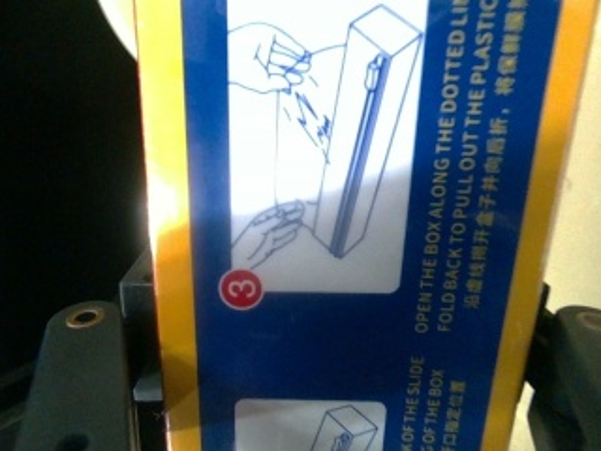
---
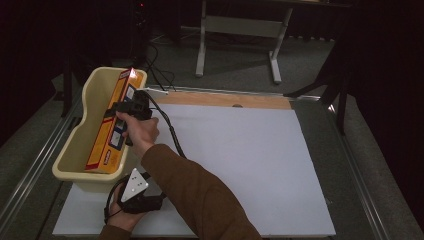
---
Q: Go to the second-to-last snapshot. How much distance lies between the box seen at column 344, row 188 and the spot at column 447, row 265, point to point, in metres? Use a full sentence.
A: The spot at column 447, row 265 lies at a distance from the box seen at column 344, row 188 of about 0.021 m.
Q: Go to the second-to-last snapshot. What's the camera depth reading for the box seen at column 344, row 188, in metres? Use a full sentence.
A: The box seen at column 344, row 188 lies at roughly 0.063 m from the camera.
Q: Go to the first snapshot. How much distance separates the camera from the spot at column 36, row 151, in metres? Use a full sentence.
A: The spot at column 36, row 151 has a depth from the camera of 0.739 m.
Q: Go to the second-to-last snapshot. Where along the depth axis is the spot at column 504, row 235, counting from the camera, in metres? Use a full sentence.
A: The spot at column 504, row 235 is at a depth of 0.066 m.
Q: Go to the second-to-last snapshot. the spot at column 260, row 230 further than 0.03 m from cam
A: Yep.
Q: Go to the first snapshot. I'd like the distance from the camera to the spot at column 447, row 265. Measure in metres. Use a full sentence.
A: The camera is separated from the spot at column 447, row 265 by 0.067 m.
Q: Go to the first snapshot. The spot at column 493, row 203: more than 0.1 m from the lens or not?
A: Nope.
